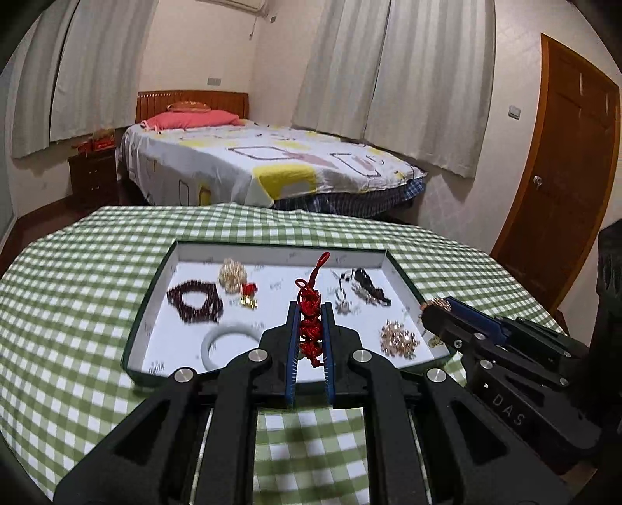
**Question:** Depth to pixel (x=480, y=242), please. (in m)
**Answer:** 1.46 m.

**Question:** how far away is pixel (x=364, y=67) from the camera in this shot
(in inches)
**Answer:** 57 in.

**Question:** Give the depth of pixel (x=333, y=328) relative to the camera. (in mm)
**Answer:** 98 mm.

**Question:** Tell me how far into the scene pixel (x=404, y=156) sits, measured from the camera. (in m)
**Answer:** 1.58 m.

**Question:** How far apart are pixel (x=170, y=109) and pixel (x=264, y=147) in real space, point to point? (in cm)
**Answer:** 164 cm.

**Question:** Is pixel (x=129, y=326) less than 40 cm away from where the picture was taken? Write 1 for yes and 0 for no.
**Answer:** 1

